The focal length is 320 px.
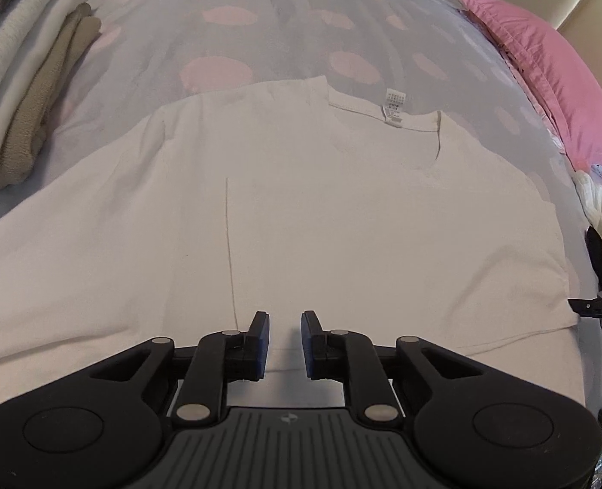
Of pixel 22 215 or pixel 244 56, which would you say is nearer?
pixel 22 215

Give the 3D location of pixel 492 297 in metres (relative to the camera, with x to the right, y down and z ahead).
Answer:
(0.188, 0.051, 0.272)

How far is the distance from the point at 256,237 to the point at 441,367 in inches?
6.12

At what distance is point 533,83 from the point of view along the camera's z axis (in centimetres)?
62.4

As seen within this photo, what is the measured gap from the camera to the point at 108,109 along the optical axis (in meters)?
0.22

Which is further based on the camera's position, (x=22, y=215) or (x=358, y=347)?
(x=22, y=215)

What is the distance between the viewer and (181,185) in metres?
0.21

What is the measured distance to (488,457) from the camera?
43mm

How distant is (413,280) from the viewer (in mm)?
245

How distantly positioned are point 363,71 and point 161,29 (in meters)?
0.26

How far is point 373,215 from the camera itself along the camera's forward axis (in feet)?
0.85

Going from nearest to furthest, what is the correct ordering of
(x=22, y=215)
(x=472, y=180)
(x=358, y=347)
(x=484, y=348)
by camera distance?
1. (x=358, y=347)
2. (x=22, y=215)
3. (x=484, y=348)
4. (x=472, y=180)

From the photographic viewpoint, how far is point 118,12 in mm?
286

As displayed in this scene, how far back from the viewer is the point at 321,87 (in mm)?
299

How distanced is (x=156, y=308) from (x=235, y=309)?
0.158ft

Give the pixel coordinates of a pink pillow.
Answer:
[543, 72]

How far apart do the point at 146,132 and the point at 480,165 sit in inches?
14.95

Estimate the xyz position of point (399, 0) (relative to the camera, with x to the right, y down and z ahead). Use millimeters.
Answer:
(252, -611, 606)

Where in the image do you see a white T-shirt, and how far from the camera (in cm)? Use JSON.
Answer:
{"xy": [307, 223], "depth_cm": 23.4}
